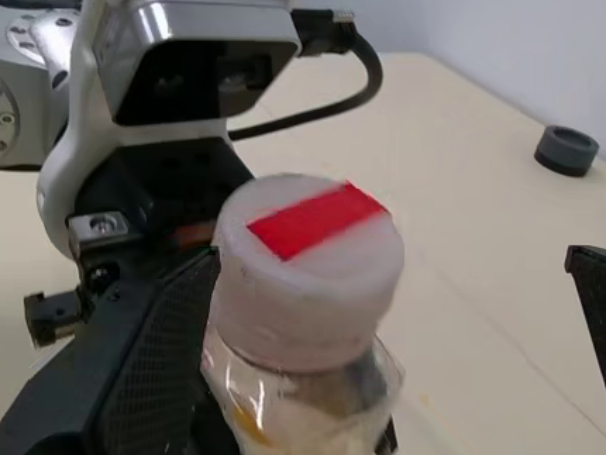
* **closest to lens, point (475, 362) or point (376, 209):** Point (376, 209)
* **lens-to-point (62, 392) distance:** 6 cm
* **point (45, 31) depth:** 21 cm
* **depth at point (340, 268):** 12 cm
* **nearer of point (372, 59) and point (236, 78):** Point (236, 78)
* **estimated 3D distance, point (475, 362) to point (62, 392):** 32 cm
